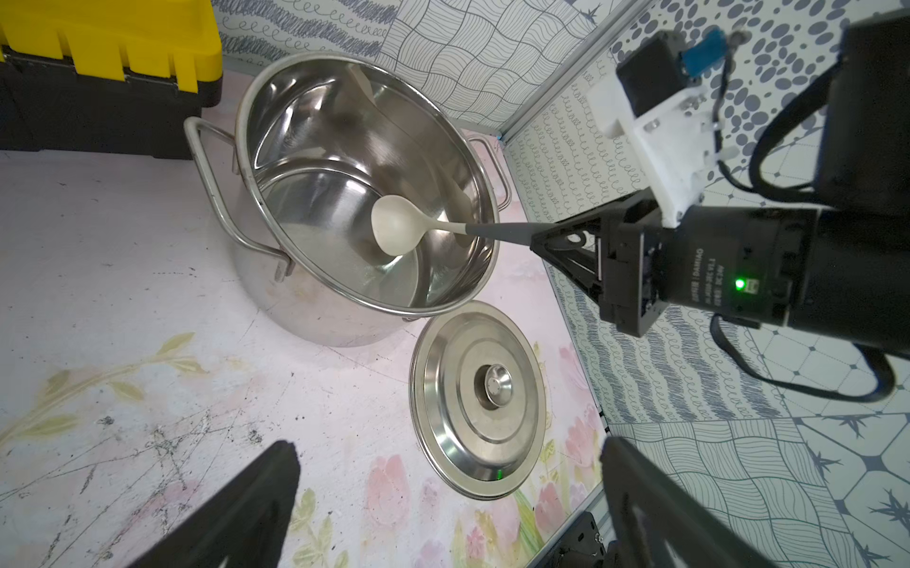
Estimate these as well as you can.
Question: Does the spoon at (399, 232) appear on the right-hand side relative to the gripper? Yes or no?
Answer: No.

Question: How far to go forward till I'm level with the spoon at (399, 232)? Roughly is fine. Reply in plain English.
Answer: The gripper's remaining advance to be level with the spoon at (399, 232) is 35 cm.

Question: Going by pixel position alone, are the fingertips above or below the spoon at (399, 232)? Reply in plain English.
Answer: In the image, the fingertips are below the spoon at (399, 232).

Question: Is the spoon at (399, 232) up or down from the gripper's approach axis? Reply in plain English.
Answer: For pointing at the spoon at (399, 232), the required vertical shift in gripper coordinates is down.

